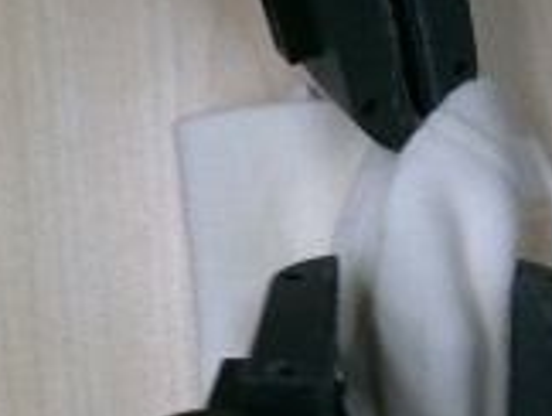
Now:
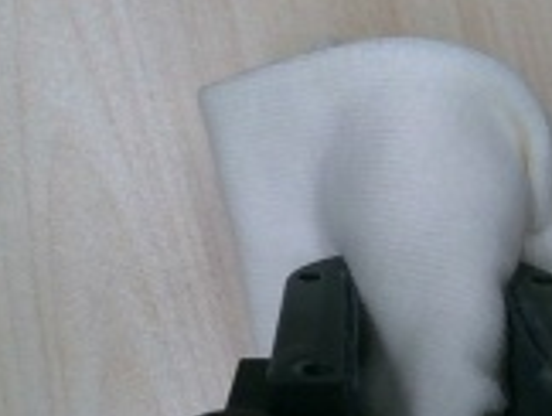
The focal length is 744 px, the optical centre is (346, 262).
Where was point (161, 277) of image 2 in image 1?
hidden
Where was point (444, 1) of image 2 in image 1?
out of view
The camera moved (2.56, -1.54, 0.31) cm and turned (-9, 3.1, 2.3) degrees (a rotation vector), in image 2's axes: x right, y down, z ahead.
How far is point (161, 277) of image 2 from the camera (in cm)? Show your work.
Match in image 1: hidden, so can't triangulate
Estimated depth ≈ 14.0 cm
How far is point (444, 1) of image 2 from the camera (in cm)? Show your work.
Match in image 1: out of view, so can't triangulate
Estimated depth ≈ 13.7 cm
